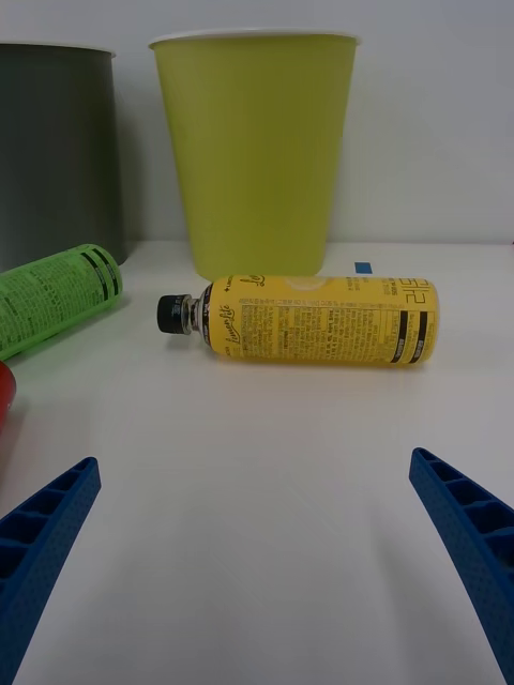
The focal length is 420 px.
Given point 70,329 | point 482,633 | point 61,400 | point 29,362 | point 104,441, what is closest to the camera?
point 482,633

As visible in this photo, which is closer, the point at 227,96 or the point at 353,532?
the point at 353,532

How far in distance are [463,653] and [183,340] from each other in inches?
10.97

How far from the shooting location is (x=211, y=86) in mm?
354

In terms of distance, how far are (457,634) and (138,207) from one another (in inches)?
23.07

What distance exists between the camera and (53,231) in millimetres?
457

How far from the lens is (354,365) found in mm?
328

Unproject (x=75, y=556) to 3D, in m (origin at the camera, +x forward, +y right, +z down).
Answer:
(0.195, -0.084, 0.100)

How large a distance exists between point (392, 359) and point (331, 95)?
0.250 m

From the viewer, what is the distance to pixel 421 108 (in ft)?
1.655

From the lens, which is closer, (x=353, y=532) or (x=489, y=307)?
(x=353, y=532)

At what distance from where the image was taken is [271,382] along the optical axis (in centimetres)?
31.1

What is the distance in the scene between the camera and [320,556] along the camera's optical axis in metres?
0.194

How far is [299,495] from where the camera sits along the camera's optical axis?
0.734 feet

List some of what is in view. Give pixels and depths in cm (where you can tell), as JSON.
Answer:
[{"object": "gray bin", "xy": [54, 150], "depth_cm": 41.8}, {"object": "shiny red can", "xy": [5, 395]}, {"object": "yellow plastic bottle", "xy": [316, 318], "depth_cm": 29.5}, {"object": "light green bin", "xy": [254, 150], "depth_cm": 38.4}, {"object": "green-labelled plastic bottle", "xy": [51, 291], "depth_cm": 34.6}]

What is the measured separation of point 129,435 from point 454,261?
45.0cm

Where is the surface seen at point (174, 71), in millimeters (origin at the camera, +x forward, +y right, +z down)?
(364, -71, -239)

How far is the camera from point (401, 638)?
163 mm
